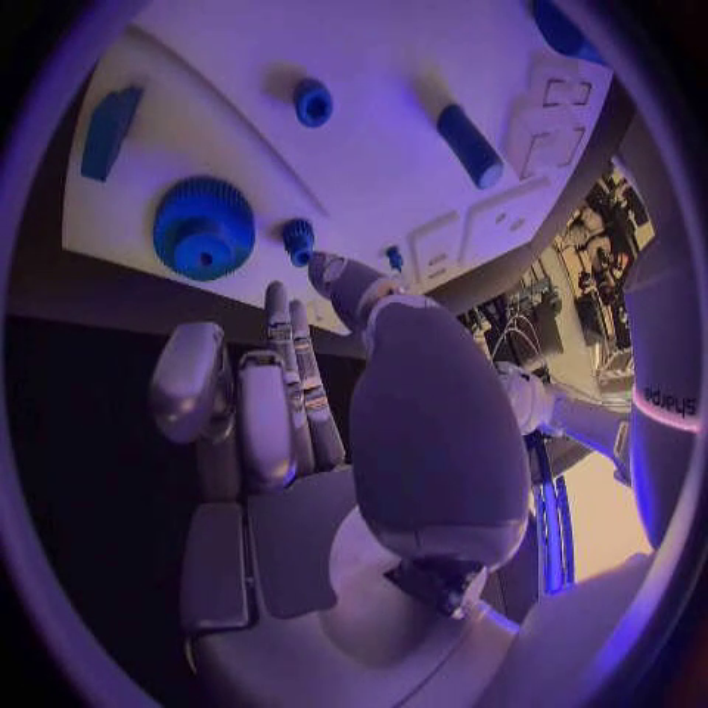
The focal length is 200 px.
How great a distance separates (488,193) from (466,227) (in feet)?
0.134

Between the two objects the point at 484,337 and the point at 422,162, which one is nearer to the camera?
the point at 422,162

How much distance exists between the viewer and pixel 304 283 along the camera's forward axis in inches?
7.83

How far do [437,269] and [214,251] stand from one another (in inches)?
9.97

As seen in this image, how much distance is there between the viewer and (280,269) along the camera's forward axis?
16.7 cm

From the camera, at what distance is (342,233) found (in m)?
0.154

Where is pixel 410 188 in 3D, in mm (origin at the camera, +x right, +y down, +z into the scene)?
(45, -96, 121)

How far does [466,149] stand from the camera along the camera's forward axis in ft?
0.217

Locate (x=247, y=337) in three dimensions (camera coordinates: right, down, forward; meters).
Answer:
(-0.148, -0.019, 0.270)

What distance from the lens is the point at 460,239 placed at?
19.9 cm

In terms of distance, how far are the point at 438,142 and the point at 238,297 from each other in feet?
0.640

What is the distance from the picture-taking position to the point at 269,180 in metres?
0.093

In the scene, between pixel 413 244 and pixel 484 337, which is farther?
pixel 484 337

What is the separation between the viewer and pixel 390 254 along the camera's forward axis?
0.193 meters

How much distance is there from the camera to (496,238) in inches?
8.24

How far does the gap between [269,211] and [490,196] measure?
8.11 inches

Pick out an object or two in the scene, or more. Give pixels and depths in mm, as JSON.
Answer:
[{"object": "big blue gear", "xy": [204, 227], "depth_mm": 78}, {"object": "small blue gear", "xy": [298, 238], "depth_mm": 123}]

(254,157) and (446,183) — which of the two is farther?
(446,183)
